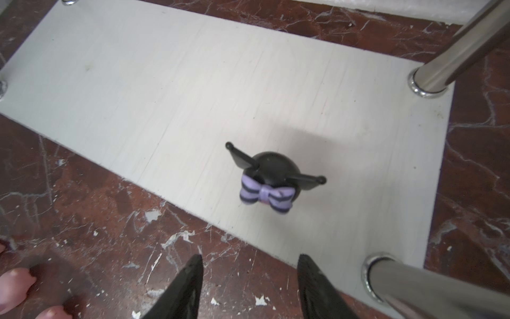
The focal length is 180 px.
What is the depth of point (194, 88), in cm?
19.1
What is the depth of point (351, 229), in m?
0.14
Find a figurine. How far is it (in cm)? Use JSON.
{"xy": [271, 180], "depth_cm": 9.8}
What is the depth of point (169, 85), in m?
0.20
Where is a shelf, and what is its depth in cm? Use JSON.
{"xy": [138, 83], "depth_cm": 20.3}
